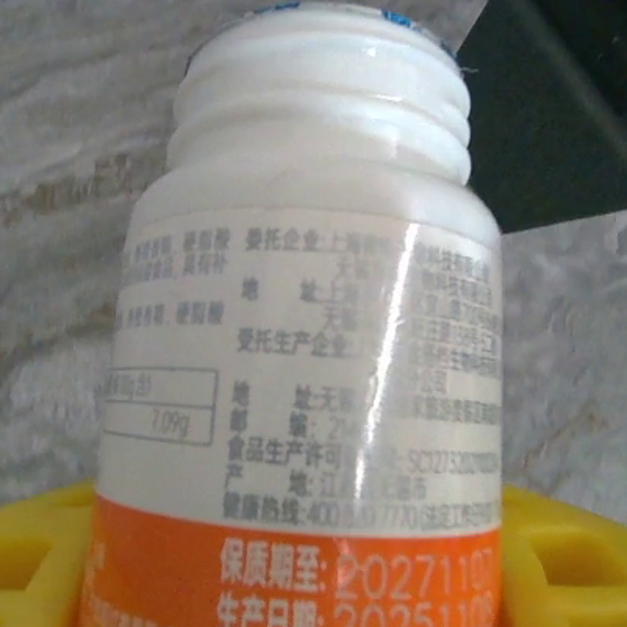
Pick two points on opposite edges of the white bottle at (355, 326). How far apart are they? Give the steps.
True size ≈ 4.1 cm
Edges: (117, 325), (501, 328)
Size in the image = √((501 - 117)² + (328 - 325)²) = 384 px
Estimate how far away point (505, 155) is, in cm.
14.7
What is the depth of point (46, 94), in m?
0.421
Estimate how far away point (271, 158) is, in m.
0.058
